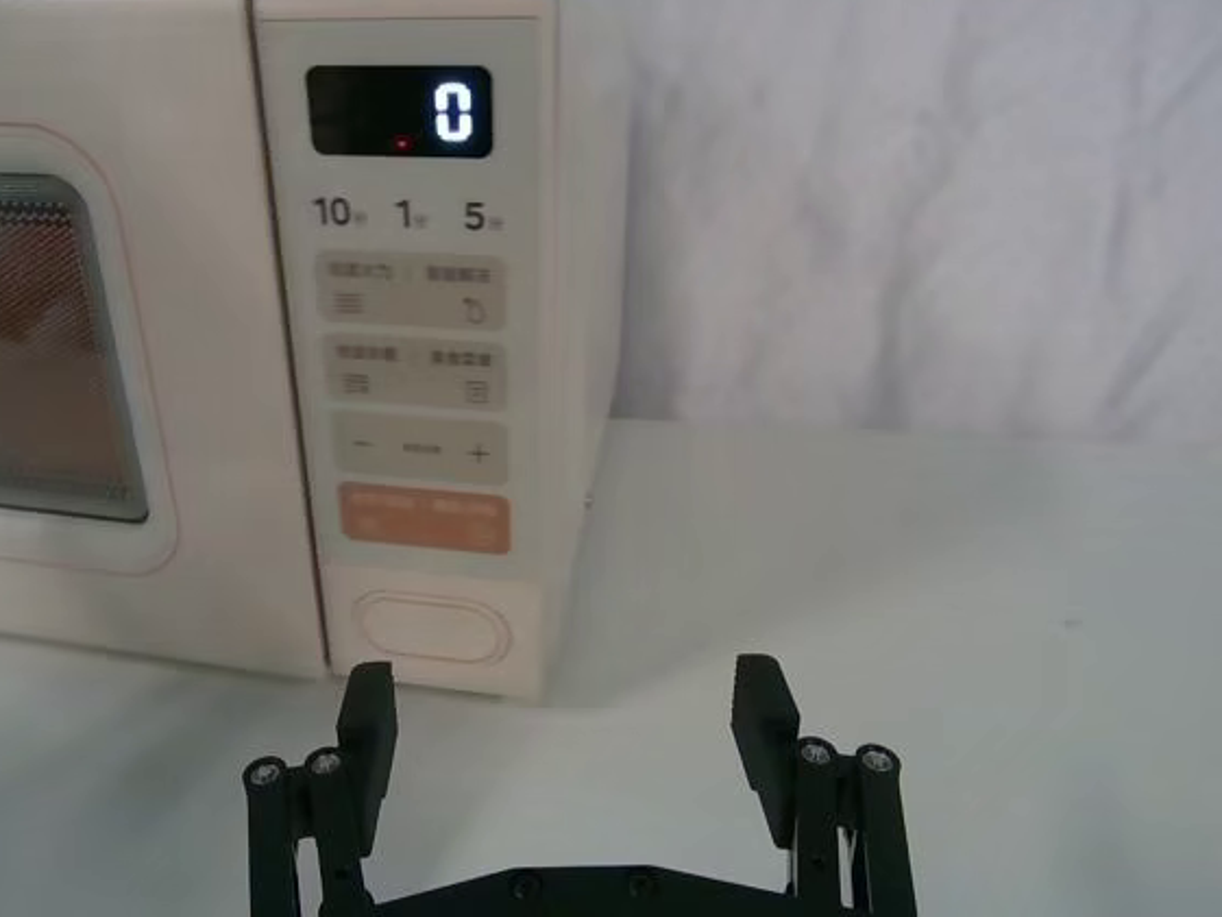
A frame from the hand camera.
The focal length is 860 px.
> Measure longest side of the button seen at (430, 628). [meters] Answer in a sentence.
It comes to about 0.054 m.
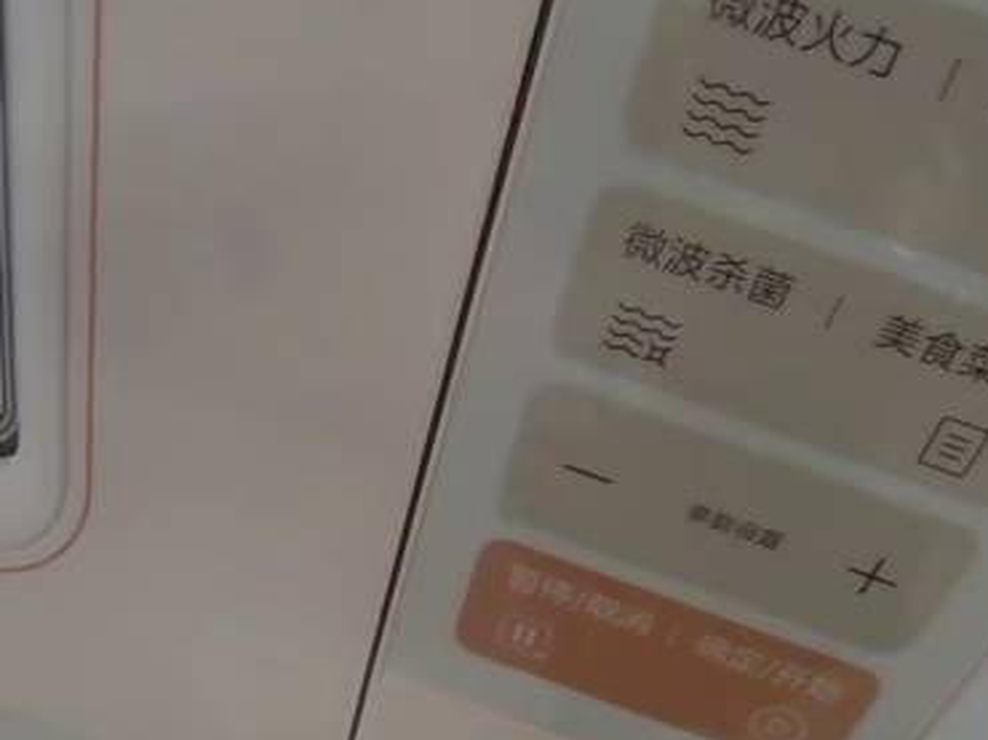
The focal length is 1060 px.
> Measure longest side of the orange key seen at (660, 655). [meters] Answer in a sentence.
It comes to about 0.059 m.
